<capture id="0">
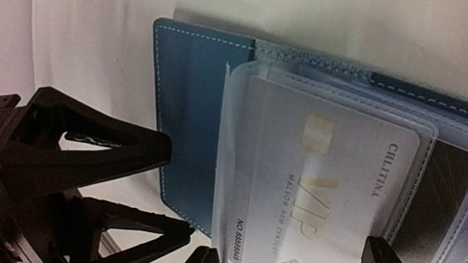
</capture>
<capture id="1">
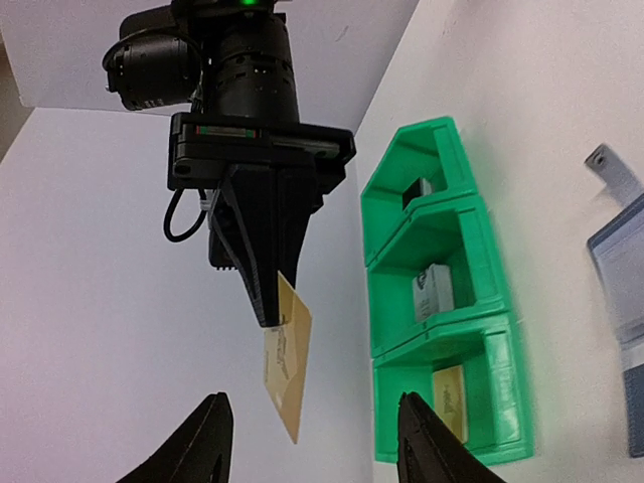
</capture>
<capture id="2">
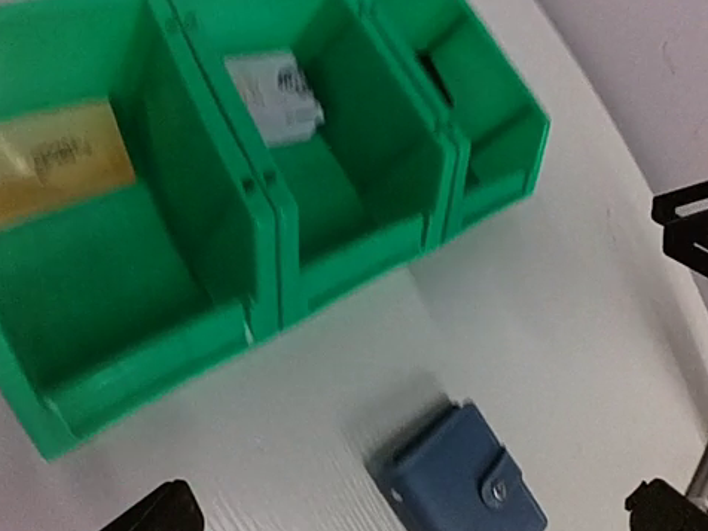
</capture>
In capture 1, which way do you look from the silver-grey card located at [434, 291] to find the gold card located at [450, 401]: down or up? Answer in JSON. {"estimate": "down"}
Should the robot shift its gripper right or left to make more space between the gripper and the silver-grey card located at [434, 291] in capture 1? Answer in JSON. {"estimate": "left"}
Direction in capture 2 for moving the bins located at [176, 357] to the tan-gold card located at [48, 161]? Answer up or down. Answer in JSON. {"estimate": "up"}
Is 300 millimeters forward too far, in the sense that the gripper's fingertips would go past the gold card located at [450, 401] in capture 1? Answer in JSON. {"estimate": true}
